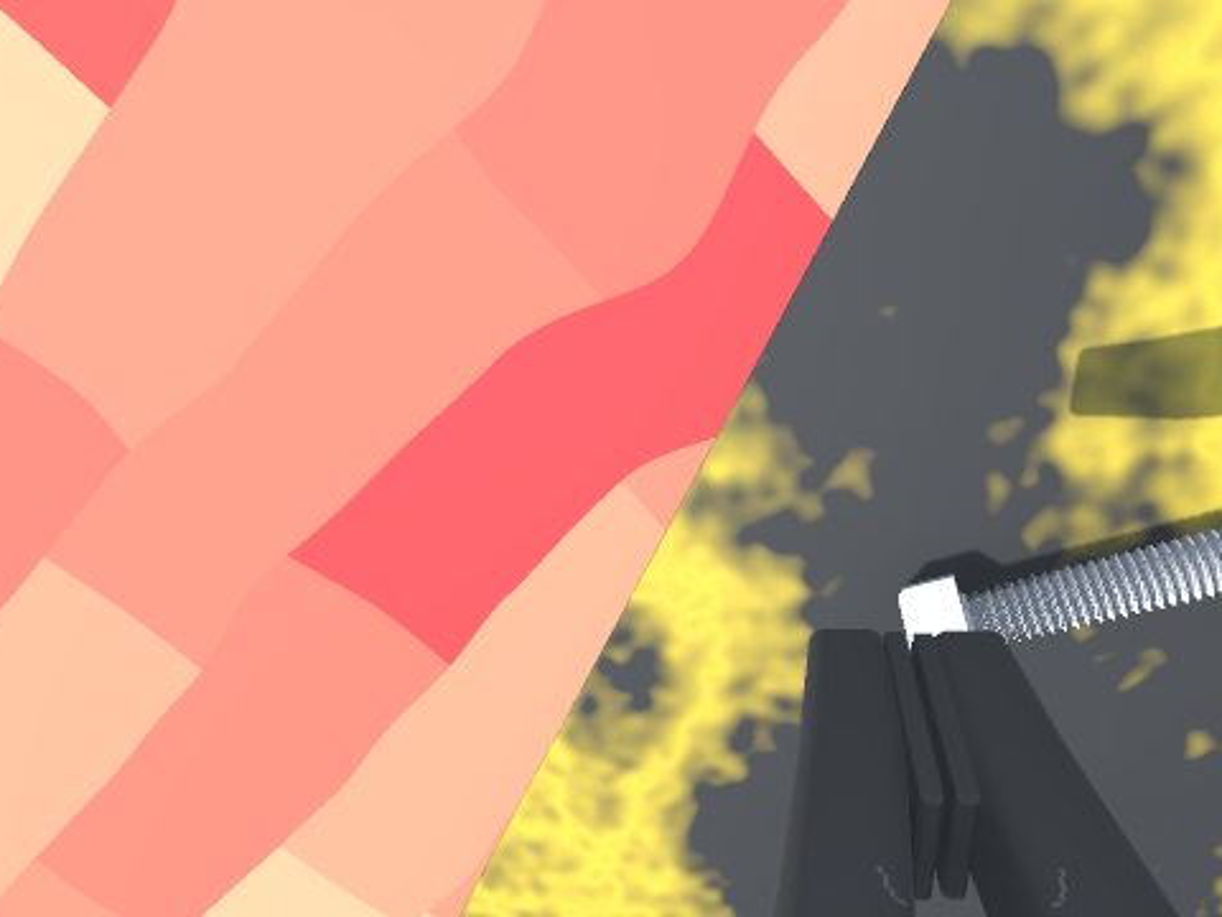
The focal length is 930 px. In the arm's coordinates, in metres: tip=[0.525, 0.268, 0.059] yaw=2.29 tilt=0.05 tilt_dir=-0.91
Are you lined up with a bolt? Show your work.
Bolt: pixel (1136, 579)
Spot straight below the gripper: (864, 414)
Error right in the image: about 0.049 m
Error up in the image: about -0.024 m
Image right, in the arm's axes = (cos(yaw), sin(yaw)) = (cos(2.29), sin(2.29)) = (-0.659, 0.752)
Image up, in the arm's axes = (-sin(yaw), cos(yaw)) = (-0.752, -0.659)
Move = error right * image right + error up * image up = 0.049 * (-0.659, 0.752) + (-0.024) * (-0.752, -0.659) = (-0.014, 0.053) m
Target = tip + move = (0.525, 0.268) + (-0.014, 0.053) = (0.511, 0.321) m
Length of the move = sqrt((-0.014)^2 + 0.053^2) = 0.055 m
Lined up (within 0.02 m)? 0.055 >= 0.02, so no
